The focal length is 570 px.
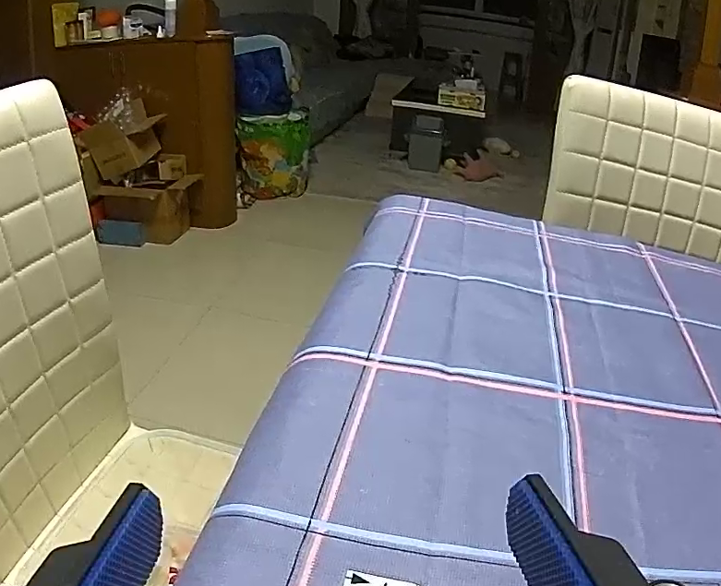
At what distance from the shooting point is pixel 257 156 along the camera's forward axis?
2738 mm

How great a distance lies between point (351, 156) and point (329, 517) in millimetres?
3470

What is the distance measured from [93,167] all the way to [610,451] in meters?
2.329

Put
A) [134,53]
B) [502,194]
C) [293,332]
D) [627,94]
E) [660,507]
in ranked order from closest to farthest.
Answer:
[660,507], [627,94], [293,332], [134,53], [502,194]

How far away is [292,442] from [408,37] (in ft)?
20.194

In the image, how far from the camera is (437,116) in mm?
3380

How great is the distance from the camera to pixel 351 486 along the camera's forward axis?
0.333 metres

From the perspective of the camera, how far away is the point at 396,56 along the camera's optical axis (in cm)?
589.3

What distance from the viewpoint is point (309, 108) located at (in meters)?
3.306

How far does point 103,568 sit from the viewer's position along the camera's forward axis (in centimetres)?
8.0

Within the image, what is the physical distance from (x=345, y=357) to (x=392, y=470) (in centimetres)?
12.3

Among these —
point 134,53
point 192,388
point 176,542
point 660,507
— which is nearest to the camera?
point 660,507

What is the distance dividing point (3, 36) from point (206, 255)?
1.544 m

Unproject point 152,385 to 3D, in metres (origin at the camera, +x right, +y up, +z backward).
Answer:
(-0.604, -0.264, -1.560)

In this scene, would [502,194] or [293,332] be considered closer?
[293,332]

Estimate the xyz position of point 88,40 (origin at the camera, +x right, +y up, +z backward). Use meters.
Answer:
(-1.245, 1.207, -2.243)

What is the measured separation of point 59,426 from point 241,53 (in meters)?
2.488

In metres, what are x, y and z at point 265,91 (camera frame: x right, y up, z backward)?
(-0.477, 1.039, -2.763)

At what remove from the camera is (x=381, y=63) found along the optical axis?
5403 mm

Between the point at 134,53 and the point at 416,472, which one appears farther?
the point at 134,53

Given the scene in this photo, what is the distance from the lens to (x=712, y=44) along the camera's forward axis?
1711 millimetres

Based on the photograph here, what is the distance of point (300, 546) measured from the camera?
0.290 metres
